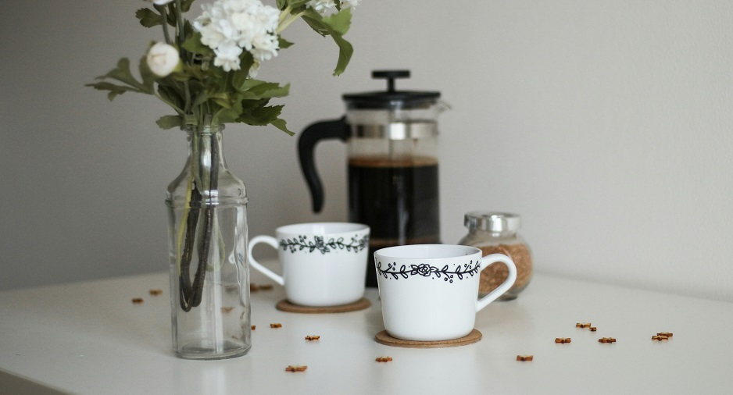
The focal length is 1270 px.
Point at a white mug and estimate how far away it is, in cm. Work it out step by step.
Location: (434, 290)
Edge pixels: (380, 297), (515, 275)
Size in pixels = √((515 - 380)² + (297 - 275)²) = 137 px
True size ≈ 11.6 cm
Distance from the camera = focal length · true size / size in pixels = 1270 · 11.6 / 137 = 107.5 cm
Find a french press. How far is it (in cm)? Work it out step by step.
Location: (384, 164)
Edge pixels: (373, 72), (375, 286)
Size in pixels = √((375 - 373)² + (286 - 72)²) = 214 px
True size ≈ 23.0 cm
Distance from the camera = focal length · true size / size in pixels = 1270 · 23.0 / 214 = 136.5 cm
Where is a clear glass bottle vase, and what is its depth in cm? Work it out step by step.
Location: (208, 254)
Edge pixels: (203, 127), (212, 357)
Size in pixels = √((212 - 203)² + (357 - 127)²) = 230 px
True size ≈ 19.4 cm
Distance from the camera = focal length · true size / size in pixels = 1270 · 19.4 / 230 = 107.1 cm
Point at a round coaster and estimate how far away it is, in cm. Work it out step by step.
Location: (428, 344)
Edge pixels: (377, 341), (480, 339)
Size in pixels = √((480 - 377)² + (341 - 339)²) = 103 px
True size ≈ 8.9 cm
Distance from the camera = focal length · true size / size in pixels = 1270 · 8.9 / 103 = 109.7 cm
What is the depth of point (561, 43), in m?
1.358
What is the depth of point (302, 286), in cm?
123.2
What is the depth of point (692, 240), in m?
1.263
